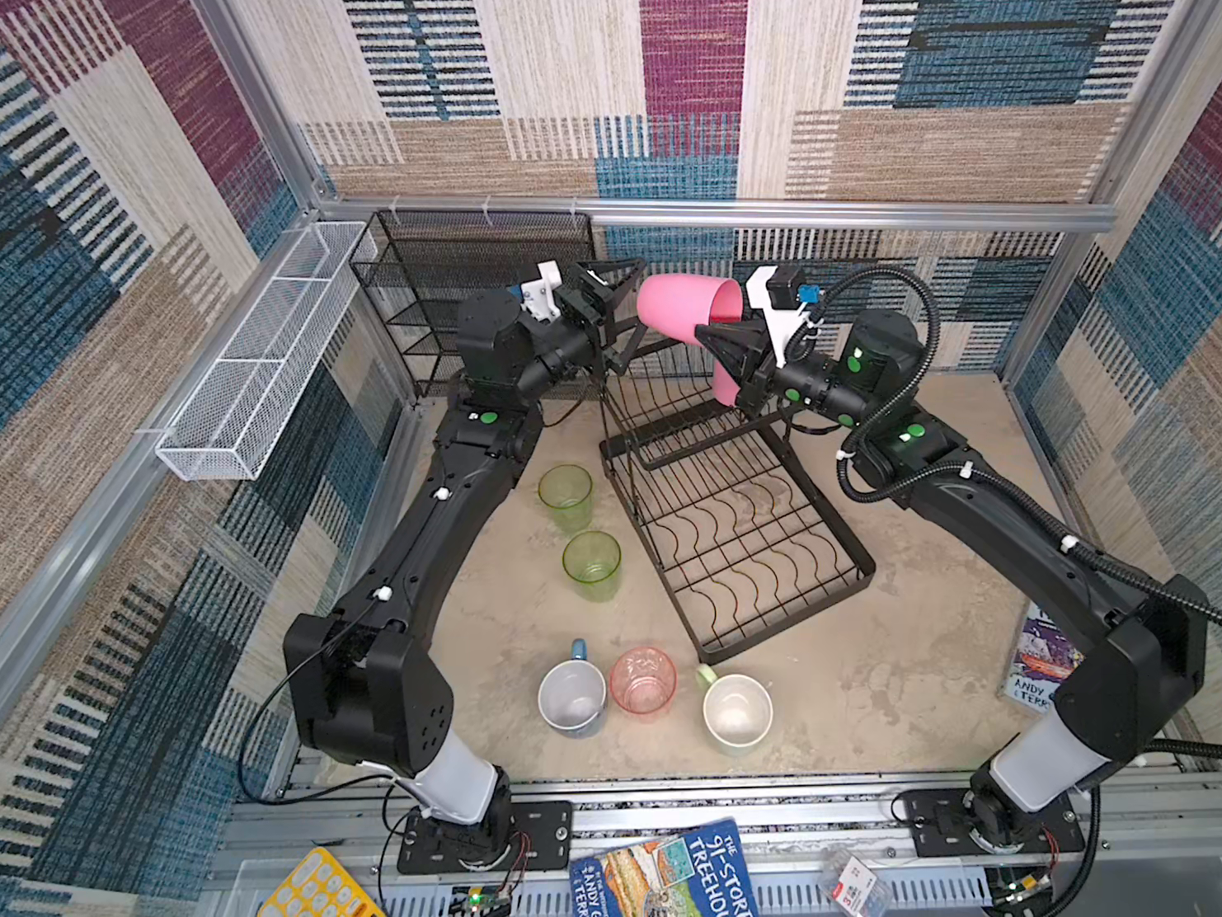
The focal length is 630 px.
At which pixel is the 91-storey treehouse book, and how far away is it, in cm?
(694, 872), 70.3 cm
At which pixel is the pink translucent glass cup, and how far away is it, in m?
(643, 679), 0.862 m
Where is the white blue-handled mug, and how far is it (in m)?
(571, 693), 0.829 m
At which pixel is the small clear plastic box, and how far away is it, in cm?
(851, 883), 69.8 cm
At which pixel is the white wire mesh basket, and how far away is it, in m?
(246, 390), 0.751 m
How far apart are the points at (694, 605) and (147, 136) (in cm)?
85.5
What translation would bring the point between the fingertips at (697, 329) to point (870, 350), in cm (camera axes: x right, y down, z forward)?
14.5, 4.2, -13.7
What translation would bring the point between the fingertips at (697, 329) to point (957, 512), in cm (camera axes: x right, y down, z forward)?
21.9, 18.1, -13.7
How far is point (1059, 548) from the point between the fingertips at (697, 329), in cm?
39.1
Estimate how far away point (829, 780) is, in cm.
81.5
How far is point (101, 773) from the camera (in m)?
0.605
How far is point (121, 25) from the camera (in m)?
0.635
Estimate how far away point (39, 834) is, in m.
0.543
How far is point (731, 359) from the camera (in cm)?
67.0
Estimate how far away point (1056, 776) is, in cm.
57.8
